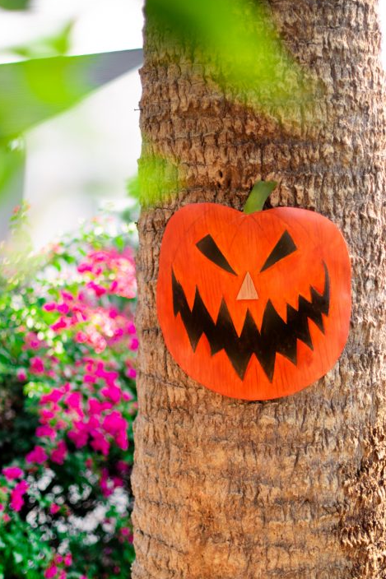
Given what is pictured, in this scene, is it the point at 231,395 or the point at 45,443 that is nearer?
the point at 231,395

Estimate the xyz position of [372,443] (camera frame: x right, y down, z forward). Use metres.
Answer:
(0.43, 0.37, 2.03)

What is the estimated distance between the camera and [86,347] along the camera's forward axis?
411cm

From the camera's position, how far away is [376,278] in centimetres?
207

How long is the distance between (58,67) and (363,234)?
161 centimetres

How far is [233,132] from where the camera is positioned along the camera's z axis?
6.26 feet

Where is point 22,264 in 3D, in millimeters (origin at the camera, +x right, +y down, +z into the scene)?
(-799, -118, 3926)

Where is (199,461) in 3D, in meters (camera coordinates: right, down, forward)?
(0.02, 0.40, 1.96)

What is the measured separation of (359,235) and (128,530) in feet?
7.61

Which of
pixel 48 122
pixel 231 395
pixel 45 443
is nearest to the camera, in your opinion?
pixel 48 122

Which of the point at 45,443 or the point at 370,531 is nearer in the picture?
the point at 370,531

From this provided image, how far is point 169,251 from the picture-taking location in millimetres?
2007

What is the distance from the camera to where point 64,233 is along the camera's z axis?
3.54 meters

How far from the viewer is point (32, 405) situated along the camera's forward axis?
3.69 metres

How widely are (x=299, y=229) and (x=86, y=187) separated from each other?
1.48 m

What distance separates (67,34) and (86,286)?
371cm

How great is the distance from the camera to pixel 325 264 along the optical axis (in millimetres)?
1942

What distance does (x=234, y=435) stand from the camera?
193cm

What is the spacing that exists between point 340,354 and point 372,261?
0.25 metres

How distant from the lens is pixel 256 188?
1909 millimetres

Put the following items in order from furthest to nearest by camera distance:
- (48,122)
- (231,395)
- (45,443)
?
(45,443) → (231,395) → (48,122)

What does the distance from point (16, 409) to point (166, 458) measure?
209 centimetres

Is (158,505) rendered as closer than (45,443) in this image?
Yes
